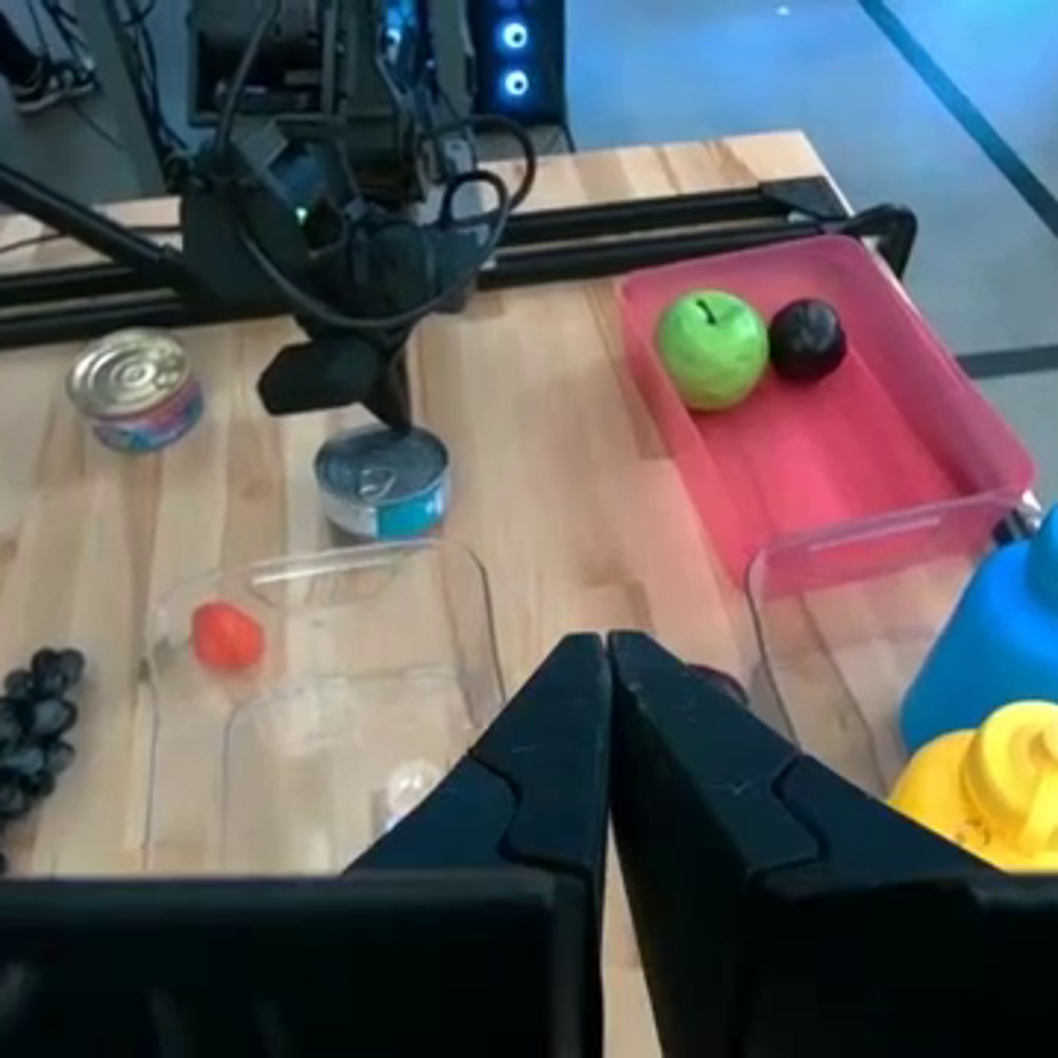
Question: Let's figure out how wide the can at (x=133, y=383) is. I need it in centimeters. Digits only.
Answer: 7.4

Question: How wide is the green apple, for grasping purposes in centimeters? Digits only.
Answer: 7.3

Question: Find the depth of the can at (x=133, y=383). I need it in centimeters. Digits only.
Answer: 65.6

